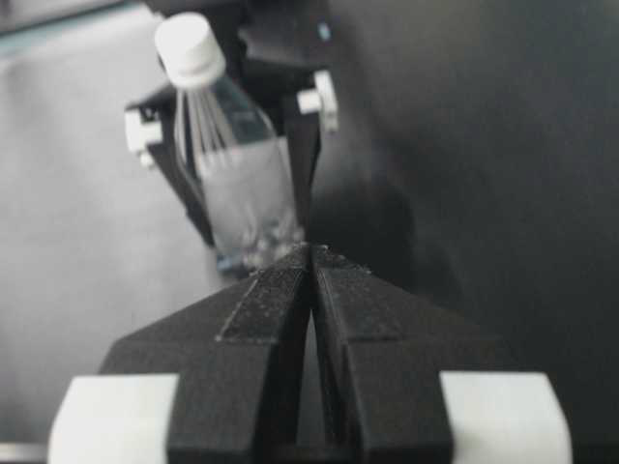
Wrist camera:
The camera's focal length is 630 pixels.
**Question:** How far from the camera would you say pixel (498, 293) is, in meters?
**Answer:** Its depth is about 0.442 meters.

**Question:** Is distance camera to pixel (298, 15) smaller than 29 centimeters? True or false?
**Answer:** False

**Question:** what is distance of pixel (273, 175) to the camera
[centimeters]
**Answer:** The depth is 42.1 centimeters.

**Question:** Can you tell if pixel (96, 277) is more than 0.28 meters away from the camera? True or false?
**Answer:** True

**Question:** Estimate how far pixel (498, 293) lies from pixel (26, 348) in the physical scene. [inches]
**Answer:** I'd say 14.1 inches.

